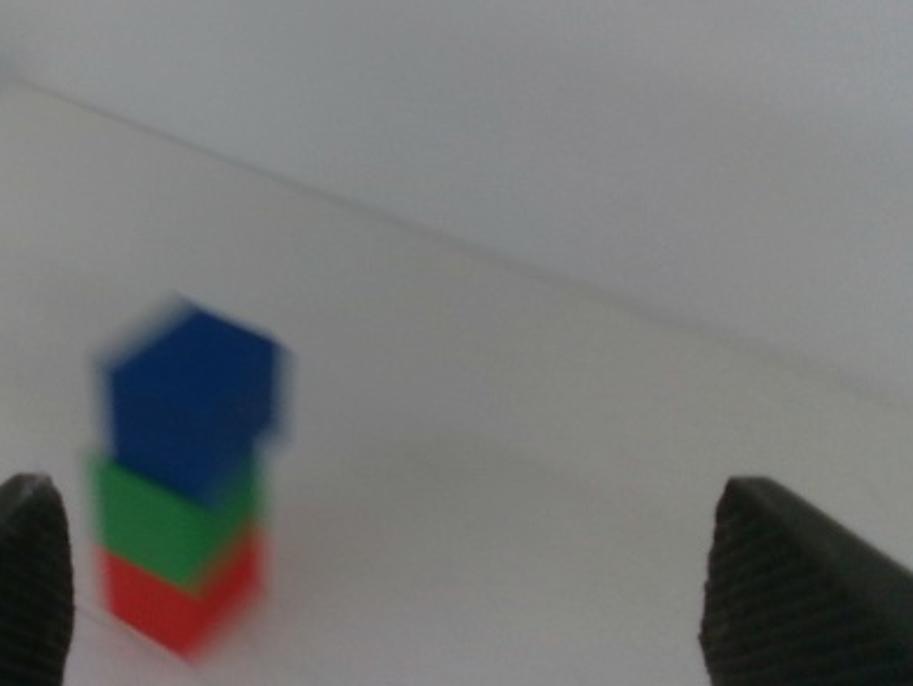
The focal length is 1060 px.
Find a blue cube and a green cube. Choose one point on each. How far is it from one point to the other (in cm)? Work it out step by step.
Blue cube: pixel (190, 382), depth ≈ 38.3 cm
Green cube: pixel (169, 534), depth ≈ 41.1 cm
Gap in the image plane ≈ 6.3 cm
Depth gap = 41.1 − 38.3 = 2.8 cm
Distance = √(gap in the image plane² + depth gap²) = √(6.3² + 2.8²) = 6.9 cm
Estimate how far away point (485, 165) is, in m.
0.708
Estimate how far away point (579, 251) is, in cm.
69.6
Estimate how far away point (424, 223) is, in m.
0.762
